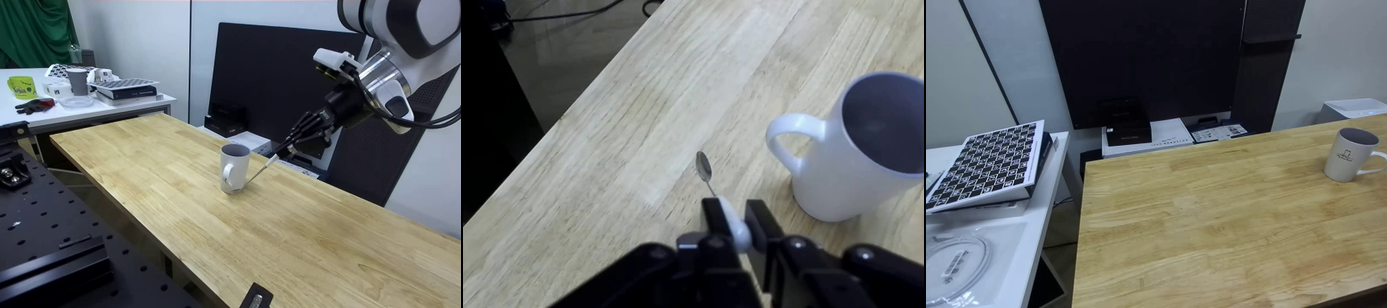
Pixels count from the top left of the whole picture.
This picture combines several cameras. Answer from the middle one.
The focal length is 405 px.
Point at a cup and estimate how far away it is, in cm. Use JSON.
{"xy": [854, 169], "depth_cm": 27.8}
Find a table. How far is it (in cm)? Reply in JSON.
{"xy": [638, 161], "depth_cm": 40.1}
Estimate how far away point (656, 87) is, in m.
0.434
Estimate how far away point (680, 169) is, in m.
0.398
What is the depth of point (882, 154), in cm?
31.6
